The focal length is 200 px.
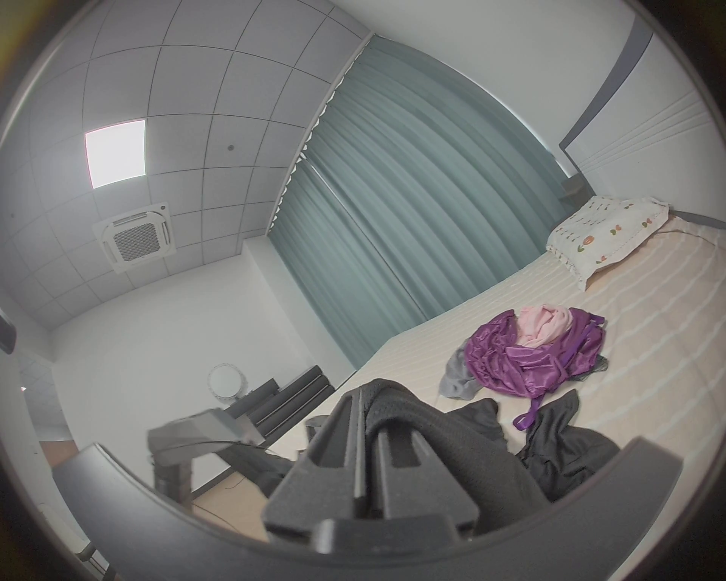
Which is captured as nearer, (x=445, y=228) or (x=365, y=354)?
(x=445, y=228)

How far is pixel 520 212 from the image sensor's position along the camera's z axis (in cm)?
114.4

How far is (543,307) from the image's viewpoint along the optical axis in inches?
15.64

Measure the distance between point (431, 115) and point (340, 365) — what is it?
10.757 feet

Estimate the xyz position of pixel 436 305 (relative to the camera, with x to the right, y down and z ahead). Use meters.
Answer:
(0.722, 0.139, 1.847)

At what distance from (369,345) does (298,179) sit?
97.79 inches

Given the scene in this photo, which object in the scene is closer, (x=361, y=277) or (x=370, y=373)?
(x=370, y=373)

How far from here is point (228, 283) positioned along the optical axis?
2888 mm

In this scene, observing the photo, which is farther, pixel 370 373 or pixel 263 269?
pixel 263 269

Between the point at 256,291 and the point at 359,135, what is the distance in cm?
277.2

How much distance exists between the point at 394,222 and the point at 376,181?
1.441ft

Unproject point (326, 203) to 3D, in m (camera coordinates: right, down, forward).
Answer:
(-0.438, -1.050, 2.229)

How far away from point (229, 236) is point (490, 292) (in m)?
3.42

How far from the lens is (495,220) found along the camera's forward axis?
127.9 centimetres

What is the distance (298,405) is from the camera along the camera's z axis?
2327mm

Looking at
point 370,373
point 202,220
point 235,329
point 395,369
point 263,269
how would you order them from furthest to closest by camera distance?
point 263,269
point 235,329
point 202,220
point 370,373
point 395,369

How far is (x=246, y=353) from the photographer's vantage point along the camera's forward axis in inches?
101.03

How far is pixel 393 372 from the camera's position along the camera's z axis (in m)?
1.02

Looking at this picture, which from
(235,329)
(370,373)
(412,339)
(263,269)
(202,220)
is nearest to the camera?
(370,373)

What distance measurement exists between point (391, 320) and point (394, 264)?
679 millimetres

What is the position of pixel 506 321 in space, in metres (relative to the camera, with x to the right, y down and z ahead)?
(0.408, 0.086, 0.474)

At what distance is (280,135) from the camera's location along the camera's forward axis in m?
1.78

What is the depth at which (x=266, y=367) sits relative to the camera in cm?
263.6
